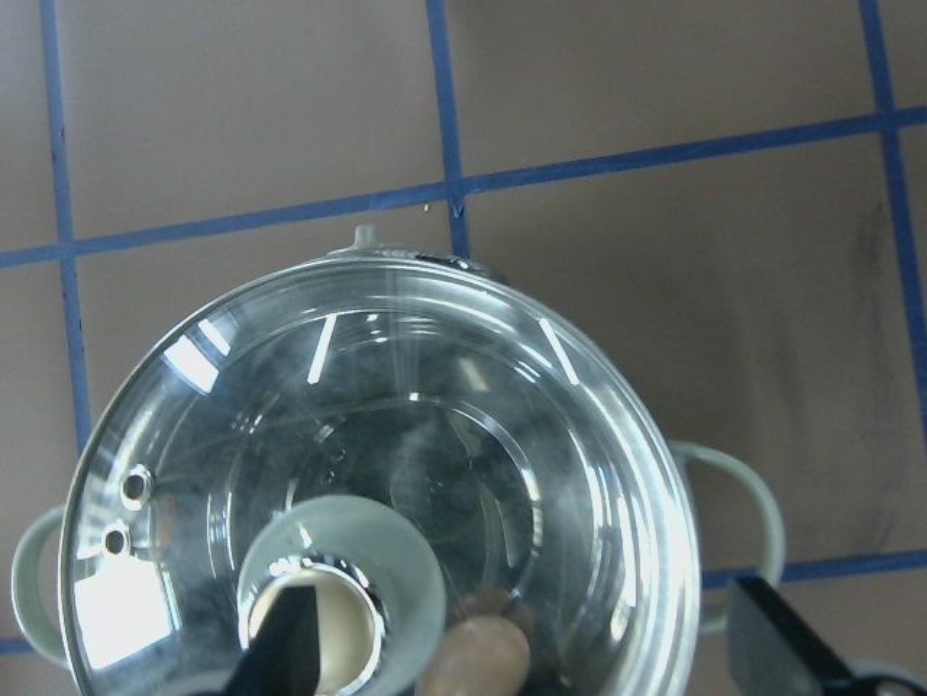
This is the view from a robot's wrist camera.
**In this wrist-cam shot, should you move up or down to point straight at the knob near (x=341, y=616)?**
Shift down, then it points at the knob near (x=341, y=616).

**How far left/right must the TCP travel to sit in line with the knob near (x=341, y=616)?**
It comes to 0.049 m to the left.

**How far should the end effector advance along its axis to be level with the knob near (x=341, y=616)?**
Estimated 0.036 m.

